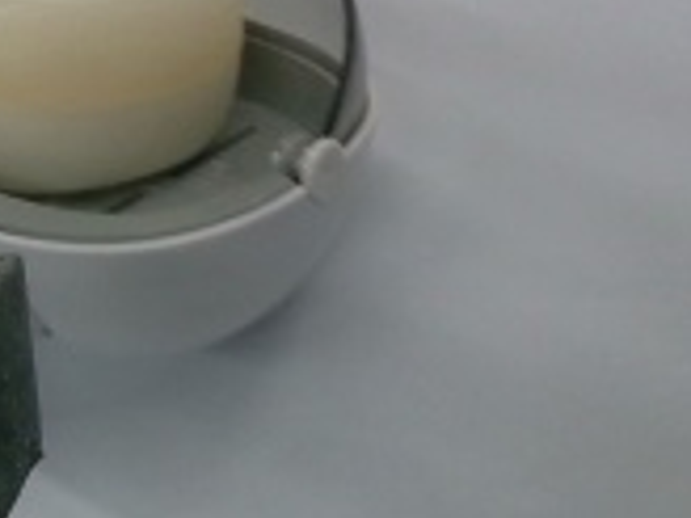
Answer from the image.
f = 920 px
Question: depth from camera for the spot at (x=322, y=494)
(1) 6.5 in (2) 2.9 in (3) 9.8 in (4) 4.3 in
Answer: (1) 6.5 in

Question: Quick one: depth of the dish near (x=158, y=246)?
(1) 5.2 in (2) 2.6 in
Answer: (1) 5.2 in

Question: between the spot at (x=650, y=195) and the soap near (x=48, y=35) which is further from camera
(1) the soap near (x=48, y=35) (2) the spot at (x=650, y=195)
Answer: (2) the spot at (x=650, y=195)

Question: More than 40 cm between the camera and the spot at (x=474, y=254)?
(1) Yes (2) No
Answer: (2) No

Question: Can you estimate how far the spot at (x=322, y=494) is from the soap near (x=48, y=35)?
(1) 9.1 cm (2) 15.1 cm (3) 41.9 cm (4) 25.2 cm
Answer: (1) 9.1 cm

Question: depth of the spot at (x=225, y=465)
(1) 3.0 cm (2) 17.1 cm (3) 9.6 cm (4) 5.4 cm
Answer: (2) 17.1 cm

